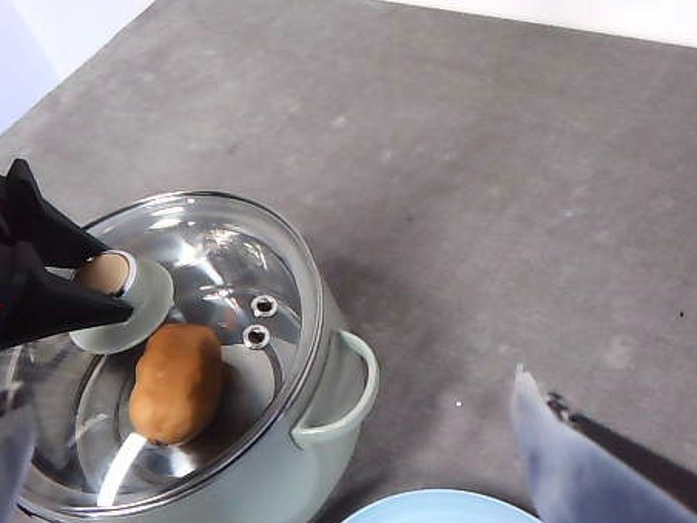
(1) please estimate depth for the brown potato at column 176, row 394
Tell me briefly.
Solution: Roughly 18.0 inches from the viewpoint.
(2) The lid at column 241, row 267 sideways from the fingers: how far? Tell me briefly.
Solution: It's 1.1 inches left.
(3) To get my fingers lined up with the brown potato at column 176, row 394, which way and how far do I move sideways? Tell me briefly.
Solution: Something like 2.6 inches left.
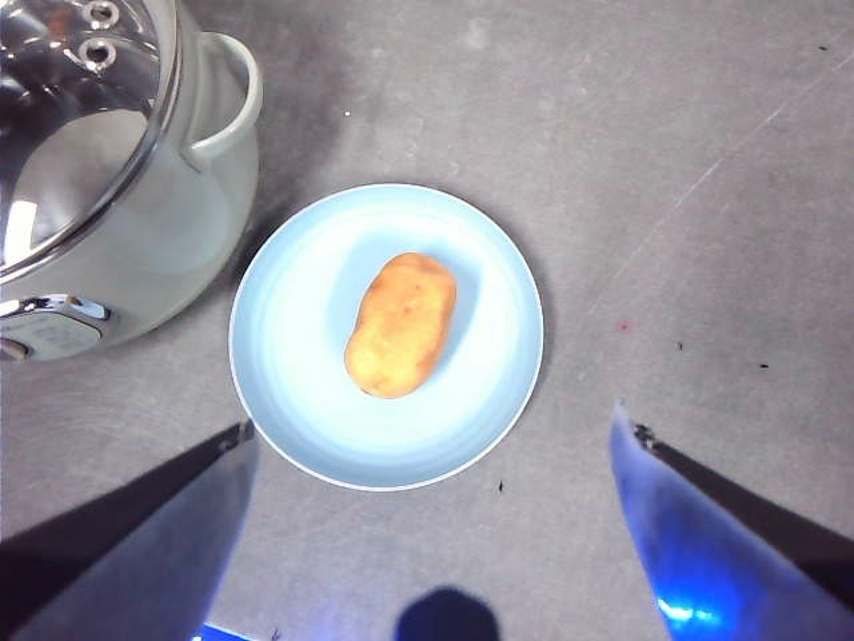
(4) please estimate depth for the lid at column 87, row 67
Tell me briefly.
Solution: Roughly 16.1 inches from the viewpoint.
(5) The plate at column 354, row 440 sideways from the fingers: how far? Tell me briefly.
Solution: It's 2.1 inches left.
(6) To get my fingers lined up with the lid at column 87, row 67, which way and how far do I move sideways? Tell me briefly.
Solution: Something like 9.3 inches left.
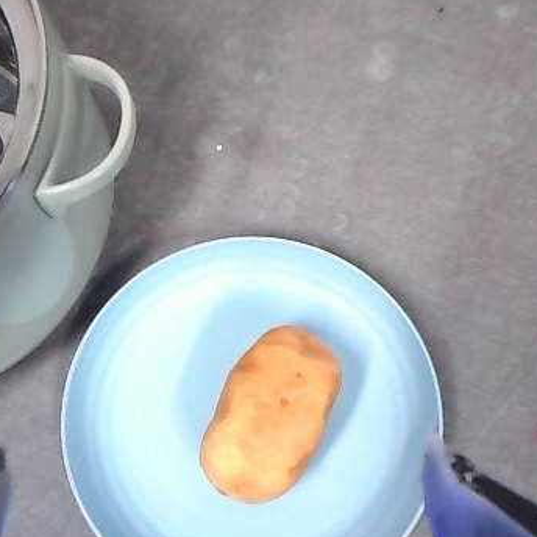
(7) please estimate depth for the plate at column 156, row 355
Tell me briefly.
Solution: Roughly 15.8 inches from the viewpoint.
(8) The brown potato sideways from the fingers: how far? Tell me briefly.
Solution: It's 1.2 inches right.
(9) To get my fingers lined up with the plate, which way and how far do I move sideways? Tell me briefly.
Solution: Something like 1.4 inches left.
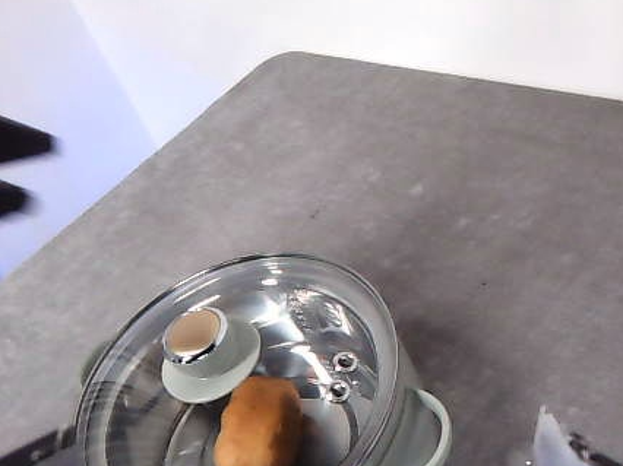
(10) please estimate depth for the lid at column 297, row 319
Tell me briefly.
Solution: Roughly 20.8 inches from the viewpoint.
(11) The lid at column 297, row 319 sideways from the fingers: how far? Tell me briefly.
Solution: It's 0.5 inches left.
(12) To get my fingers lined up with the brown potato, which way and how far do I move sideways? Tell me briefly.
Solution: Something like 1.5 inches left.
